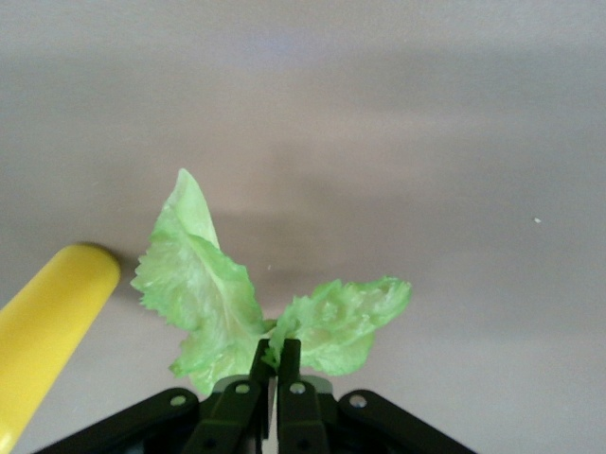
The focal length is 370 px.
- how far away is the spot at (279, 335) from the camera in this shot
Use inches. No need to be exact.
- Roughly 6 in.
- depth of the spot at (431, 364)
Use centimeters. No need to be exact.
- Roughly 34 cm.
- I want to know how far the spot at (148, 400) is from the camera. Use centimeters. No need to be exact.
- Roughly 11 cm.
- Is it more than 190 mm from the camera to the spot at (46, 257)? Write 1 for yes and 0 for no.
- 1
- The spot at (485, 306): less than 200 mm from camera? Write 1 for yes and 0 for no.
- 0
